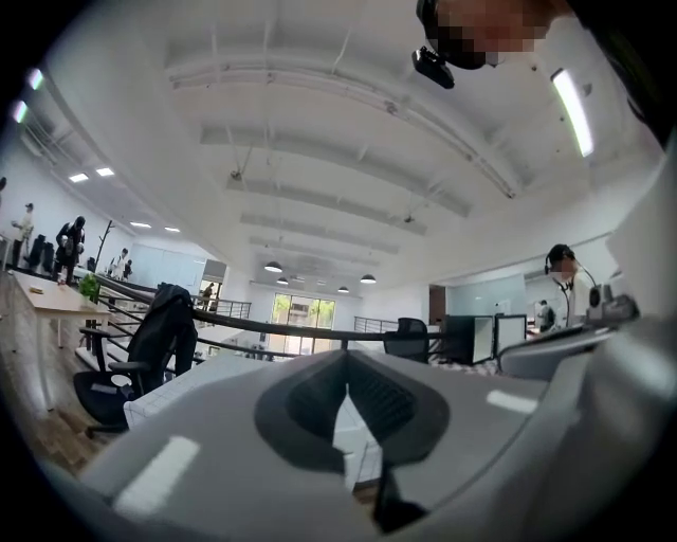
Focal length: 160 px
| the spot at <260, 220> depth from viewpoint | 4.1 m |
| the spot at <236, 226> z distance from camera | 4.0 m |
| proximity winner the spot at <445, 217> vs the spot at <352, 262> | The spot at <445, 217> |
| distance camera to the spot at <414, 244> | 4.7 m |
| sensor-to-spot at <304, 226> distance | 4.5 m |
